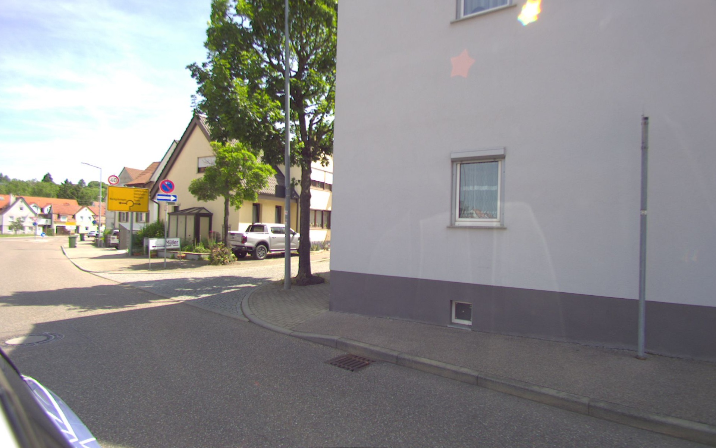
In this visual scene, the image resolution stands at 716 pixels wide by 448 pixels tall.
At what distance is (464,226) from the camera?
574 centimetres

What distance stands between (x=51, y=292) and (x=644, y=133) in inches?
458

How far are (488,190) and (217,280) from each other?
8339 mm

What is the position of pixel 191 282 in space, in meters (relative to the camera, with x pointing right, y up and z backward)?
(-4.70, -1.67, -10.84)

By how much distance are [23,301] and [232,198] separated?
1177cm

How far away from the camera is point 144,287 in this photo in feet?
32.8

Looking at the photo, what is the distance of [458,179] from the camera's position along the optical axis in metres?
5.87

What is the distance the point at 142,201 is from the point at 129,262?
7.84m

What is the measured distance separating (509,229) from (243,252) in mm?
17048

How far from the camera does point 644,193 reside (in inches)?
181

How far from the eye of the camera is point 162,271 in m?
13.9

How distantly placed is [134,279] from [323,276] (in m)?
6.03

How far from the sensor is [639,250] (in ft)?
15.1

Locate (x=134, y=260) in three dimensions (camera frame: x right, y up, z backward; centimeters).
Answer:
(-1049, -176, -1793)

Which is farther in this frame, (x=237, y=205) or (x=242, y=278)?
(x=237, y=205)

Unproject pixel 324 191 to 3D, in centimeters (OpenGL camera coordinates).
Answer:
(-199, 217, -2642)

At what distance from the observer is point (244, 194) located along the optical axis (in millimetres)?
18518

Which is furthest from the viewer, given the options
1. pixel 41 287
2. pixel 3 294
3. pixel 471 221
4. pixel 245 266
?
pixel 245 266

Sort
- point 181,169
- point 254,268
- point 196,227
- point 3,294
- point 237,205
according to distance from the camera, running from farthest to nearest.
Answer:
1. point 181,169
2. point 196,227
3. point 237,205
4. point 254,268
5. point 3,294

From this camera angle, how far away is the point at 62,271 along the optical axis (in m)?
14.0

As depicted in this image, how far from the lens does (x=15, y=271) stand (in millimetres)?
13251

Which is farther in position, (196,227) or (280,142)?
(196,227)
